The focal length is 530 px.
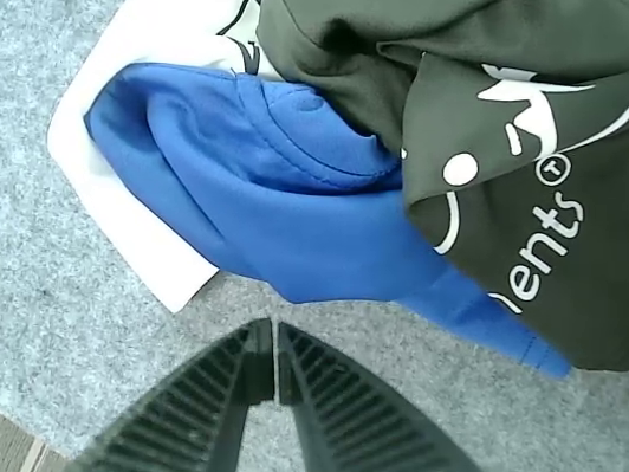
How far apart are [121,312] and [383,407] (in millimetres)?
221

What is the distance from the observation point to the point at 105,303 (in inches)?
11.40

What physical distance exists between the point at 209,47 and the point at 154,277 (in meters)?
0.110

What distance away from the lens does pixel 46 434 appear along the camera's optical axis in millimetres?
296

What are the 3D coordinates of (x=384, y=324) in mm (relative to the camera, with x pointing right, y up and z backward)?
(35, -44, -262)

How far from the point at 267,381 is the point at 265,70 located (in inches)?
4.26

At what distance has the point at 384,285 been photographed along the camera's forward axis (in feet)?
0.658

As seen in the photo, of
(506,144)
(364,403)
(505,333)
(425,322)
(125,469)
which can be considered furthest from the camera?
(425,322)

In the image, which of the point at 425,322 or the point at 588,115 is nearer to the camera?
the point at 588,115

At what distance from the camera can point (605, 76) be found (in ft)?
0.570

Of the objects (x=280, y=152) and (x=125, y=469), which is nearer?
(x=125, y=469)

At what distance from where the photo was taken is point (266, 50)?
182 mm

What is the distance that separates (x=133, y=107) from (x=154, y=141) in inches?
0.54

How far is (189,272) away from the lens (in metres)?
0.244

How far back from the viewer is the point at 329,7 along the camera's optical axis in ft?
0.539

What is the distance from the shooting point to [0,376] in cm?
30.2

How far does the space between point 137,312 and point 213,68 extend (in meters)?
0.157

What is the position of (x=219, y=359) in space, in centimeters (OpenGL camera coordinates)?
(-2.1, -2.8, -11.9)

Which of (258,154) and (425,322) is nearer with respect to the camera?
(258,154)

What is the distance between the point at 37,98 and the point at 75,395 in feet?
0.546

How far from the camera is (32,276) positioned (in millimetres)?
297

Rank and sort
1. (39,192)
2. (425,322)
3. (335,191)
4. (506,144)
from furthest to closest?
(39,192) → (425,322) → (335,191) → (506,144)

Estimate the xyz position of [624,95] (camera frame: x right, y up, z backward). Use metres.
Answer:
(0.096, 0.044, -0.169)
